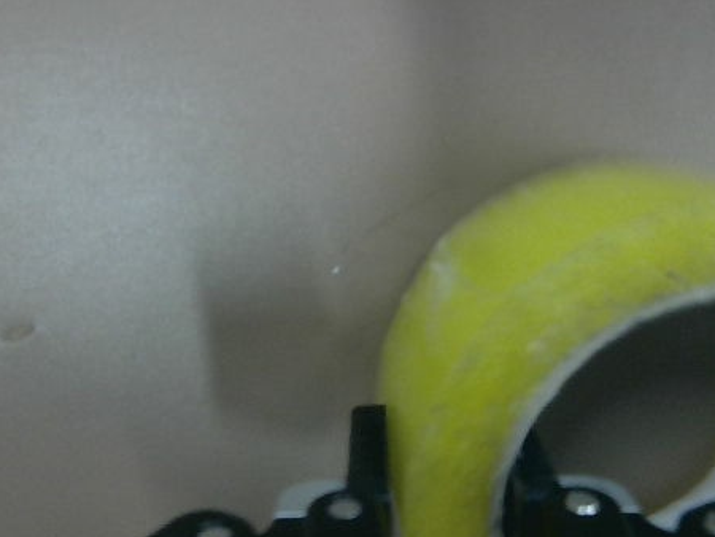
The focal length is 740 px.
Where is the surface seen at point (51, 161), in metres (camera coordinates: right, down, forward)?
(-0.061, -0.021, 0.151)

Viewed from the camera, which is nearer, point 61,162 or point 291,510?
point 291,510

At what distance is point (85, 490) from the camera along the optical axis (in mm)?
170

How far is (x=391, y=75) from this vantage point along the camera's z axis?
154 millimetres

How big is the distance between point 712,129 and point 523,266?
0.239 ft

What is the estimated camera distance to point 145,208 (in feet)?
0.51

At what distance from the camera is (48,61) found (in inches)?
5.78

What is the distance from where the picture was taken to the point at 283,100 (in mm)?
153

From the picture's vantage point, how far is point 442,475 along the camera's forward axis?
0.396ft

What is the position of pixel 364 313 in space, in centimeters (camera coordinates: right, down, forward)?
(0.2, 1.0, 16.7)

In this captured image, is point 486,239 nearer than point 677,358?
Yes

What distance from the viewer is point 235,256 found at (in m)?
0.16

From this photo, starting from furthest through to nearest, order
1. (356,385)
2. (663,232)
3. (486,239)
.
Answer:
(356,385), (486,239), (663,232)

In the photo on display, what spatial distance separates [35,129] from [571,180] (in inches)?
4.31

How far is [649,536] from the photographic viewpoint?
0.10 metres

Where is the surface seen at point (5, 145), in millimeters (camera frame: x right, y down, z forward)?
(-69, -24, 150)

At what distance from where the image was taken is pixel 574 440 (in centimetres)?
17.7

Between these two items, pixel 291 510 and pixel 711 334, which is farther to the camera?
pixel 711 334

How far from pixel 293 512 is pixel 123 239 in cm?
7.2

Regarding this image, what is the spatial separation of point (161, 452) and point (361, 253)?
6.4cm

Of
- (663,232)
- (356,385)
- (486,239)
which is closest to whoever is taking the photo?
(663,232)
